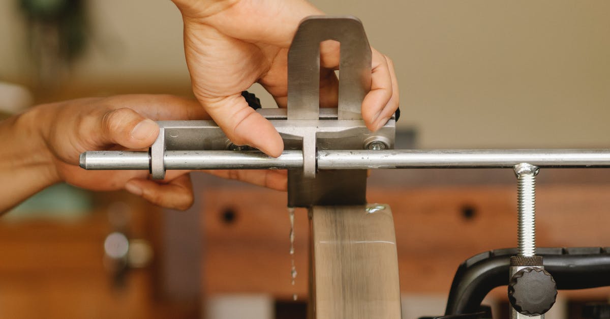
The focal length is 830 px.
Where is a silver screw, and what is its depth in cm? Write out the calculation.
Location: (526, 207)
Endpoints: (525, 163), (526, 255)
Size in pixels = √((526 − 525)² + (255 − 163)²) = 92 px
Physical size ≈ 5.8 cm
Depth = focal length × physical size / size in pixels = 830 × 5.8 / 92 = 52.3 cm
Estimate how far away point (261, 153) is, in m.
0.531
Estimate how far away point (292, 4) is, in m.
0.527
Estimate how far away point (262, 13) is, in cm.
52.9
